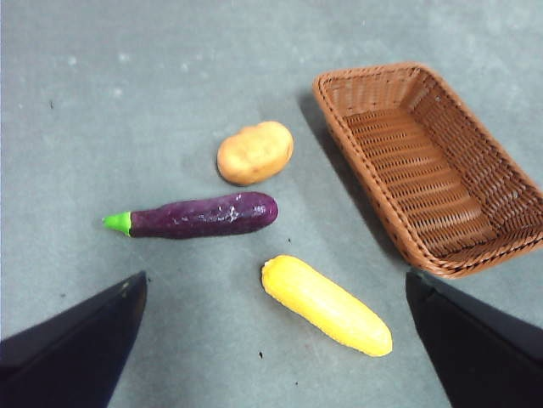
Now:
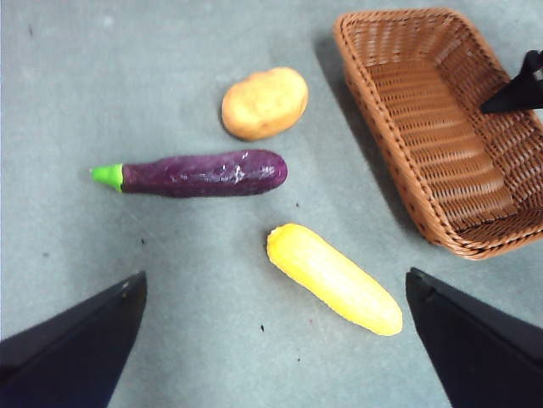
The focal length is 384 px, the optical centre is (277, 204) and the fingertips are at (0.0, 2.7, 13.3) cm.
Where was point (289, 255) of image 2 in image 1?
[282, 283]
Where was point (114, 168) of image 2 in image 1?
[123, 216]
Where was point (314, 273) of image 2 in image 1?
[305, 299]
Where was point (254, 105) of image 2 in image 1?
[245, 154]
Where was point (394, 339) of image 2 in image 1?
[387, 360]
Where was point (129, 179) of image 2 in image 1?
[136, 224]
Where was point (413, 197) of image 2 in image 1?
[393, 226]
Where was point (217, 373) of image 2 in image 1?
[220, 399]
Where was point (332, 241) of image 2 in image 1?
[322, 271]
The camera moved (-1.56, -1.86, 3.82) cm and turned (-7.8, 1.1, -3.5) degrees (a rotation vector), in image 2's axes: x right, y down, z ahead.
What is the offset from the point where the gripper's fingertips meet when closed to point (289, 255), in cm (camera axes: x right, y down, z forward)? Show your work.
In image 1: (282, 283)
Lens distortion: small
Corrected for the turn = (282, 283) rotated by (7.8, -1.1, 3.5) degrees = (271, 230)
Shift in y = 230 − 255 = -25 px
Pixels from centre = 230 − 204 = 26 px
Depth = (focal length × move down − pixels from centre × move ahead) / shift = (384 × (-1.86) − 26 × 3.82) / (-25) = (-714.24 − 99.32) / (-25) = -813.56 / (-25) = 32.5 cm
Right of the camera = (x − centre x) × depth / focal length = (289 − 277) × 32.5 / 384 = 1.0 cm
Down from the camera = (y − centre y) × depth / focal length = (255 − 204) × 32.5 / 384 = 4.3 cm
Offset = (right, down, depth) − fingertips = (1.0, 4.3, 32.5) − (0.0, 2.7, 13.3) = (1.0, 1.6, 19.2) cm
If I closed now, would that point be between the fingertips? no
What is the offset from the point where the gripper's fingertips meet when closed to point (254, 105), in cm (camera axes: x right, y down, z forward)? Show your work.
In image 1: (245, 154)
Lens distortion: small
Corrected for the turn = (245, 154) rotated by (7.8, -1.1, 3.5) degrees = (241, 97)
Shift in x = 241 − 254 = -13 px
Pixels from centre = 241 − 277 = -36 px
Depth = (focal length × move right − pixels from centre × move ahead) / shift = (384 × (-1.56) − (-36) × 3.82) / (-13) = (-599.04 − (-137.52)) / (-13) = -461.52 / (-13) = 35.5 cm
Right of the camera = (x − centre x) × depth / focal length = (254 − 277) × 35.5 / 384 = -2.1 cm
Down from the camera = (y − centre y) × depth / focal length = (105 − 204) × 35.5 / 384 = -9.2 cm
Offset = (right, down, depth) − fingertips = (-2.1, -9.2, 35.5) − (0.0, 2.7, 13.3) = (-2.1, -11.9, 22.2) cm
If I closed now, would that point be between the fingertips? no
